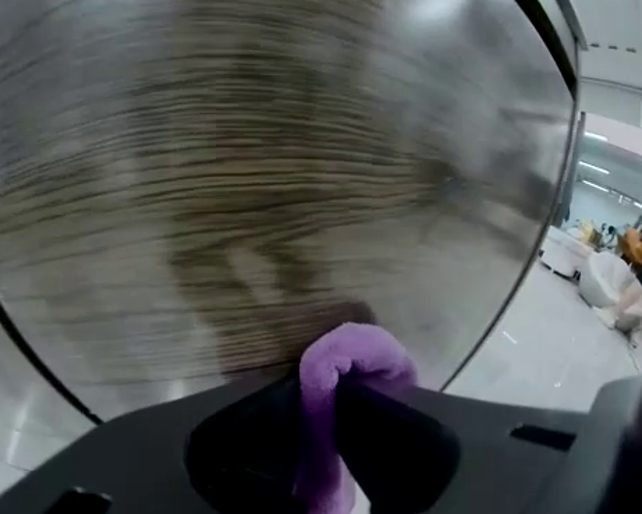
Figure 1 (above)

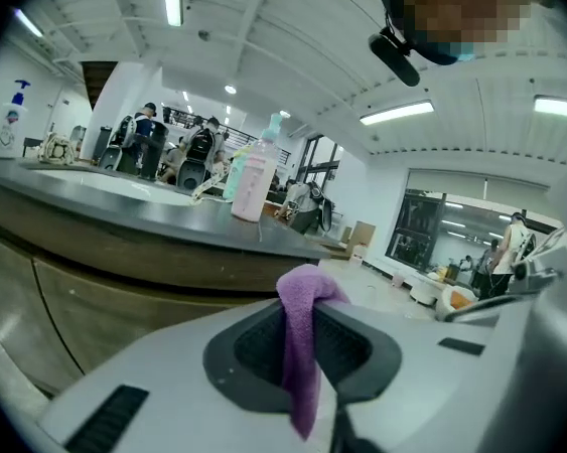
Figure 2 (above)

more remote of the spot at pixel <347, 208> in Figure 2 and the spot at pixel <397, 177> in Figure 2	the spot at pixel <347, 208> in Figure 2
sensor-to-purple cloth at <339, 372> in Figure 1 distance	0.090 metres
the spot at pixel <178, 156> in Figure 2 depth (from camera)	2.453 metres
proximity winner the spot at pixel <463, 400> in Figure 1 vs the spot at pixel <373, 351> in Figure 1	the spot at pixel <463, 400> in Figure 1
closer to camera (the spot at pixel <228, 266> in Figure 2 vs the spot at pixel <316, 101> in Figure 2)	the spot at pixel <228, 266> in Figure 2
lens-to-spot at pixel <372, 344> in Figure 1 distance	0.097 metres
